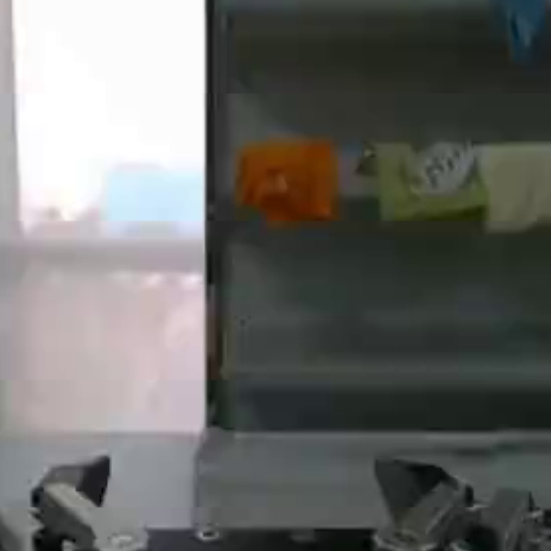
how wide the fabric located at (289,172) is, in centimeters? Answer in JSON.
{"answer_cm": 17.9}
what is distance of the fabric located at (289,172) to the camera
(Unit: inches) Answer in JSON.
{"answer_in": 47.2}
